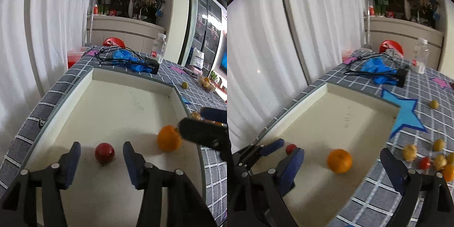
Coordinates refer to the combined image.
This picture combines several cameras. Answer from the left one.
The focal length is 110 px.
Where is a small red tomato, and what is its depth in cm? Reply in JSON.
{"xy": [104, 153], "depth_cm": 11.5}
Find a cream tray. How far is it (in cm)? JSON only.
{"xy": [133, 84], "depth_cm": 24.3}
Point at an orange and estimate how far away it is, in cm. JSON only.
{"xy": [169, 141], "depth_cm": 11.7}
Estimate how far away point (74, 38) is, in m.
1.076
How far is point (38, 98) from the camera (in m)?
0.587
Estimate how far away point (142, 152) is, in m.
0.135
